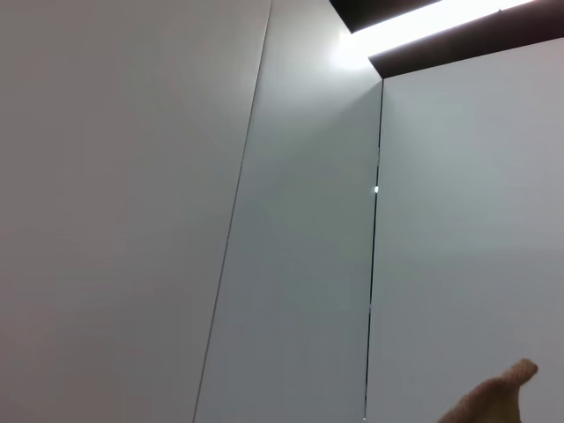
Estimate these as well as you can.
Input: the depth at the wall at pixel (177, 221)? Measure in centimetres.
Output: 61.2 cm.
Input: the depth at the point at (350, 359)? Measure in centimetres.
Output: 94.8 cm.
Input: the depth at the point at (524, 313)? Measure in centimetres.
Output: 88.0 cm.
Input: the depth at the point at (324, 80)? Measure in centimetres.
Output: 99.9 cm.
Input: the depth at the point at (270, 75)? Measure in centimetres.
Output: 83.2 cm.
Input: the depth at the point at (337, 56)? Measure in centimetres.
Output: 106.2 cm.
